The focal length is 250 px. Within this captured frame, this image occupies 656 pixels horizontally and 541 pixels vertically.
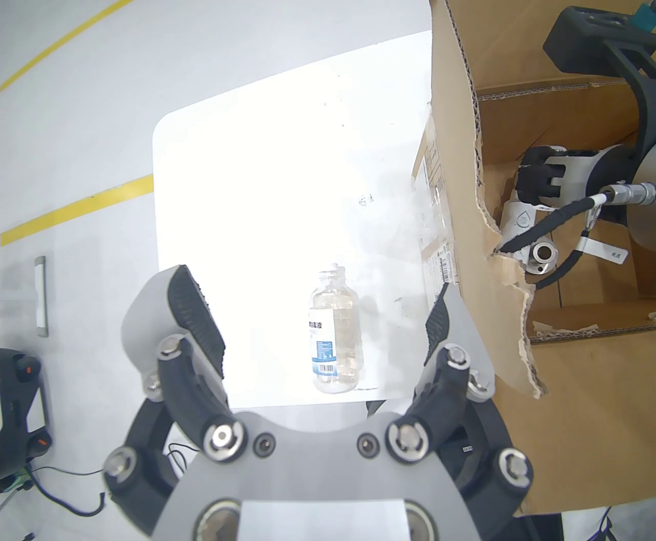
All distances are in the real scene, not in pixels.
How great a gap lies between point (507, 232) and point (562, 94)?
0.162m

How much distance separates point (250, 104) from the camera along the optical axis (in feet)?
1.500

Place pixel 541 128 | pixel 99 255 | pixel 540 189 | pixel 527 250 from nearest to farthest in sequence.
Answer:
pixel 540 189 → pixel 541 128 → pixel 527 250 → pixel 99 255

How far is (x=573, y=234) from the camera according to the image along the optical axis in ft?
1.065

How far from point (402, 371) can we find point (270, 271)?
26.9cm

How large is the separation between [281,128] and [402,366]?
17.98 inches

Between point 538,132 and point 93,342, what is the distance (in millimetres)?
1838

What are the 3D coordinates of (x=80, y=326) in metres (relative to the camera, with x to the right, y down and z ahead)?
(-1.309, 0.286, 1.256)

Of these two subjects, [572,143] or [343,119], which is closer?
[572,143]

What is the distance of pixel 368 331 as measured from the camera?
1.269ft

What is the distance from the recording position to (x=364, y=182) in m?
0.401

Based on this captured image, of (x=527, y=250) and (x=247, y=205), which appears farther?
(x=247, y=205)

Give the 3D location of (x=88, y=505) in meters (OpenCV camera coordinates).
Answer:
(-1.287, 1.292, 1.170)

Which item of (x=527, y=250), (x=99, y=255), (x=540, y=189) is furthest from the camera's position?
(x=99, y=255)

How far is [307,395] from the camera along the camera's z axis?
406 millimetres

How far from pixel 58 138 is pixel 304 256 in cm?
193.9

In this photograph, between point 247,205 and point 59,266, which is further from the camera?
point 59,266

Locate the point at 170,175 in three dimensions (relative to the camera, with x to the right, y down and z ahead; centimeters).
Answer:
(-30.3, -20.0, 48.5)

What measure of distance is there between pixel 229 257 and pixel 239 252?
0.074ft

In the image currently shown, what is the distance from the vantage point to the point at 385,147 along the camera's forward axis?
0.397 metres

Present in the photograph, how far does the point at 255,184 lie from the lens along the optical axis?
1.456 ft

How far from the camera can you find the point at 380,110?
40.2cm

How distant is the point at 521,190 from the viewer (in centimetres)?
21.4
